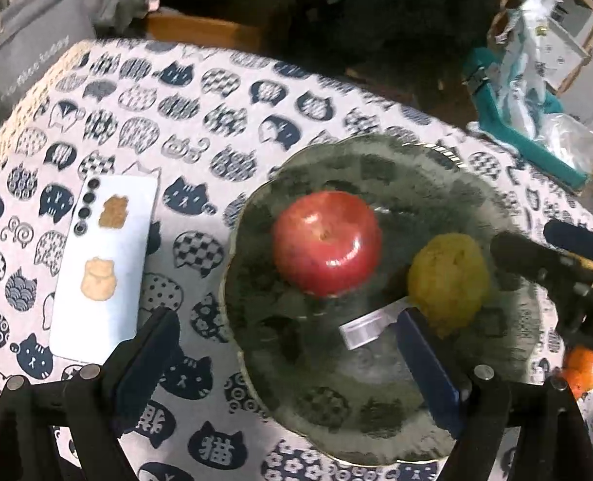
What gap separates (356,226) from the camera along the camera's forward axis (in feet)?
0.600

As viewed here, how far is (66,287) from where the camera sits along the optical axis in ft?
0.579

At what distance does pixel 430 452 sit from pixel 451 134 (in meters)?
0.314

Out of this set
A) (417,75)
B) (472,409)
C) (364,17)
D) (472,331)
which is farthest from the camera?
(417,75)

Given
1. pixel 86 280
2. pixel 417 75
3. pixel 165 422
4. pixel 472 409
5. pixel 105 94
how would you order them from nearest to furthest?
pixel 472 409, pixel 165 422, pixel 86 280, pixel 105 94, pixel 417 75

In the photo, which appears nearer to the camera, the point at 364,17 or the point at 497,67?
the point at 364,17

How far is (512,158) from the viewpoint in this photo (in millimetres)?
296

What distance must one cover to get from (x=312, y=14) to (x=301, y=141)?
1.198 ft

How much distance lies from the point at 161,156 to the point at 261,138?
9.4cm

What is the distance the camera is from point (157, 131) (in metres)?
0.247

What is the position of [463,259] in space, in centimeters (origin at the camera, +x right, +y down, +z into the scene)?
(11.5, 1.4, 18.2)

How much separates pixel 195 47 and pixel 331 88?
0.535ft

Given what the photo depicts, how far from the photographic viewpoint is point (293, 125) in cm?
26.9

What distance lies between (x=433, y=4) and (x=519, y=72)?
8.08 inches

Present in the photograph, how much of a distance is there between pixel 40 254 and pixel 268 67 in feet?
0.956

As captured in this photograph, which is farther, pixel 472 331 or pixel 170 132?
pixel 170 132

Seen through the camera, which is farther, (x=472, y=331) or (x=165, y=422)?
(x=472, y=331)

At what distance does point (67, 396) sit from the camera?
0.179 feet

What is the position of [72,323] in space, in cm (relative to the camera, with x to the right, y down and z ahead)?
(-16.3, 6.3, 16.8)

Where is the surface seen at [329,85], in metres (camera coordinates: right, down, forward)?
(0.036, -0.163, 0.285)

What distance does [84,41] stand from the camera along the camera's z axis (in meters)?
0.256

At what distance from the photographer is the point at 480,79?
42.5cm

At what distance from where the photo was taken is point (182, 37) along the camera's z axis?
1.948ft
